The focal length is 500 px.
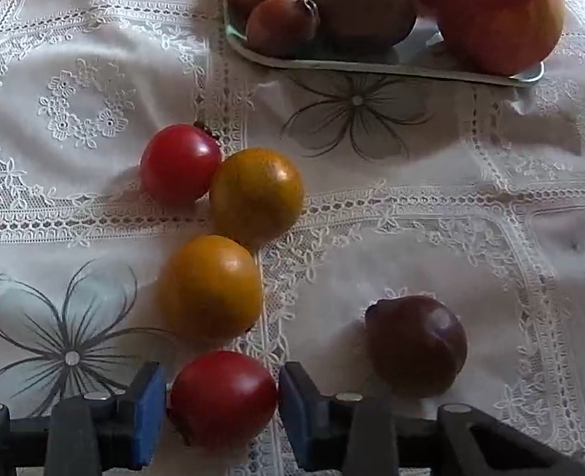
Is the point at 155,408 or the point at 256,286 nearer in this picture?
the point at 155,408

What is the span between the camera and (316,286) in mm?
200

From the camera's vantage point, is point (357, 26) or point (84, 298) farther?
point (357, 26)

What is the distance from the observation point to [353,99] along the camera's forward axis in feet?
0.802

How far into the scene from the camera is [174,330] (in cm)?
17.6

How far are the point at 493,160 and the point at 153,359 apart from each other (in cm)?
19.6

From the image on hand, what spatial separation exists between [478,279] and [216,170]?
121 millimetres

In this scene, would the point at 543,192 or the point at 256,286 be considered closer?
the point at 256,286

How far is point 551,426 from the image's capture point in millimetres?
176

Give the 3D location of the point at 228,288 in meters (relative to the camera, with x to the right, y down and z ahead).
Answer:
(-0.022, 0.017, 0.169)

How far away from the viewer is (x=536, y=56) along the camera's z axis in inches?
9.11

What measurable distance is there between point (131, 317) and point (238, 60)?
135 millimetres

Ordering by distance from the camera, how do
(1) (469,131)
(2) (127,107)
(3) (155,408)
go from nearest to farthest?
1. (3) (155,408)
2. (2) (127,107)
3. (1) (469,131)

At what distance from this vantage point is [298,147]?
0.784 feet

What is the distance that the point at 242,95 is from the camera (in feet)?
0.756

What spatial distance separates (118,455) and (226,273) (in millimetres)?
85

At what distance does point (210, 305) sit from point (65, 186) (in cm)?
9.7

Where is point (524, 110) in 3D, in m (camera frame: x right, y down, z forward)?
(0.134, -0.072, 0.256)

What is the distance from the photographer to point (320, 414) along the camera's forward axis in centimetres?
10.5

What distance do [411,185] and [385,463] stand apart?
171mm

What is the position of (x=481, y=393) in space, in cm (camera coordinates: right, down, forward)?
(7.6, 5.9, 18.0)

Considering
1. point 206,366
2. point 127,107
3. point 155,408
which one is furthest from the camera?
point 127,107

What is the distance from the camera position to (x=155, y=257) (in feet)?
0.640
